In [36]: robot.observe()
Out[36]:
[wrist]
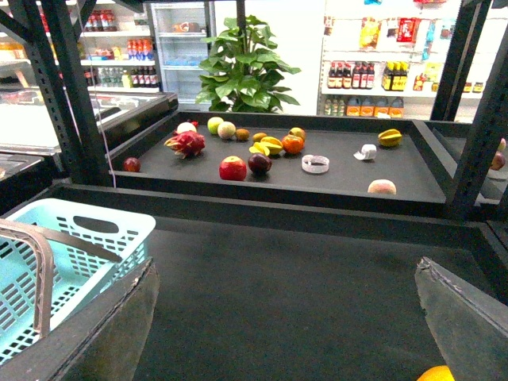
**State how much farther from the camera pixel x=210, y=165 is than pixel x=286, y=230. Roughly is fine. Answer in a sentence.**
I'd say 35 cm.

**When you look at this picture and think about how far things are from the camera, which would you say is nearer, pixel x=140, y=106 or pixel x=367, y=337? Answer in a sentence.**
That would be pixel x=367, y=337.

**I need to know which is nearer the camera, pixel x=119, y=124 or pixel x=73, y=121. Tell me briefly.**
Looks like pixel x=73, y=121.

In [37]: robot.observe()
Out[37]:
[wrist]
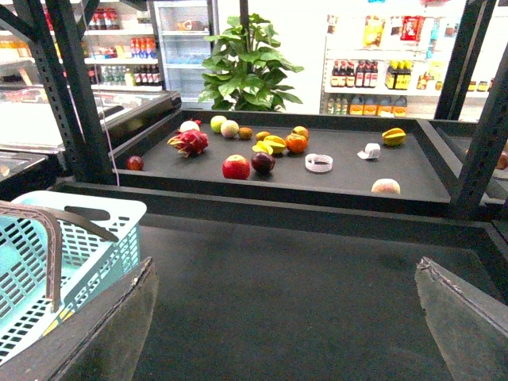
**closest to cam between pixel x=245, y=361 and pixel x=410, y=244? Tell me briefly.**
Pixel x=245, y=361, by the look of it.

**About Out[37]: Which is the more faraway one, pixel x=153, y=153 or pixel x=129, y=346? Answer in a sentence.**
Pixel x=153, y=153 is deeper.

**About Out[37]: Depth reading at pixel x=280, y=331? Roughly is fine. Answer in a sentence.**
The camera is 60 cm from pixel x=280, y=331.

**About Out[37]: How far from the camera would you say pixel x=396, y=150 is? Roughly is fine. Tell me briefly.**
Estimated at 128 cm.

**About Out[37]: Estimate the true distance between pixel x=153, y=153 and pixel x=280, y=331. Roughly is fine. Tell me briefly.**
roughly 96 cm

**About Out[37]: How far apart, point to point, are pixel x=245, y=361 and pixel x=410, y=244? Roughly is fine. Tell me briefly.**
Looks like 50 cm.

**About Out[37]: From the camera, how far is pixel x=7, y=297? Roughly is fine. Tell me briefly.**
Around 58 cm.

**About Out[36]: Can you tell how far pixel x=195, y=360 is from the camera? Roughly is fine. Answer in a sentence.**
It's roughly 56 cm from the lens.

